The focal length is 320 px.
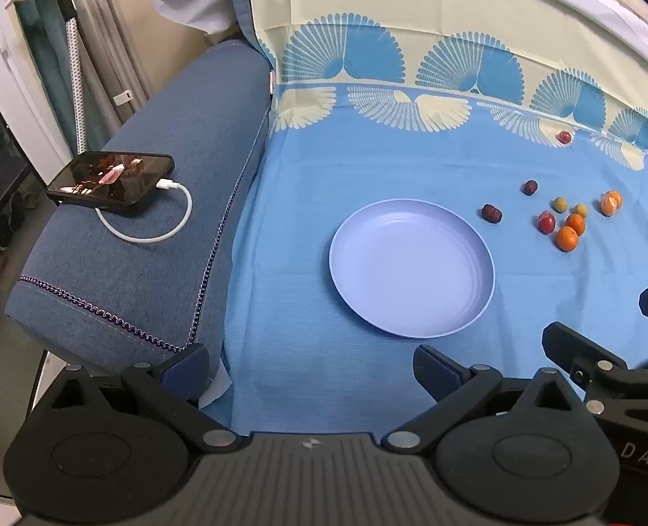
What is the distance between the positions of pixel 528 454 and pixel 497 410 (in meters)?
0.037

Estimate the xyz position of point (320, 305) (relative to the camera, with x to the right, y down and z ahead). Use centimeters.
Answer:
(-0.4, 4.7, 34.9)

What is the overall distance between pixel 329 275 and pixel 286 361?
0.115 m

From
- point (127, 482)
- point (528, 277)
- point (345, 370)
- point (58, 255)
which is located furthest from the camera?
point (528, 277)

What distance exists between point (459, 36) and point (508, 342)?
0.611m

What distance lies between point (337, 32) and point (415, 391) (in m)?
0.652

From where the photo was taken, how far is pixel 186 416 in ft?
0.212

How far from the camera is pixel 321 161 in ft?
1.670

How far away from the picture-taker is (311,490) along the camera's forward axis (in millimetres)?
45

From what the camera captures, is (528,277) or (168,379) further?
(528,277)

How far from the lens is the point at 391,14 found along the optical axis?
1.591 feet

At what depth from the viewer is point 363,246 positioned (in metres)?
0.385

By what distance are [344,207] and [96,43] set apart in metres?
0.752

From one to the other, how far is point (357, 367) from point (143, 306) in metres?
0.212

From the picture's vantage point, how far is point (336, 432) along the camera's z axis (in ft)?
0.883

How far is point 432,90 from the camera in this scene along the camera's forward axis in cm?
59.5

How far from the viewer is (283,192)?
1.522 ft

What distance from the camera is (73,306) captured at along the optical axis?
19.2 cm

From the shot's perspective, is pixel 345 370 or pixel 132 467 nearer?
pixel 132 467

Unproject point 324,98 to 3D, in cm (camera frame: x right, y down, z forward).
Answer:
(0.2, -35.5, 61.4)

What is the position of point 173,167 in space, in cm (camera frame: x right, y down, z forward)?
(-15.1, -9.7, 28.0)

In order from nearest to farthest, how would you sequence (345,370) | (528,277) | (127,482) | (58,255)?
(127,482), (58,255), (345,370), (528,277)
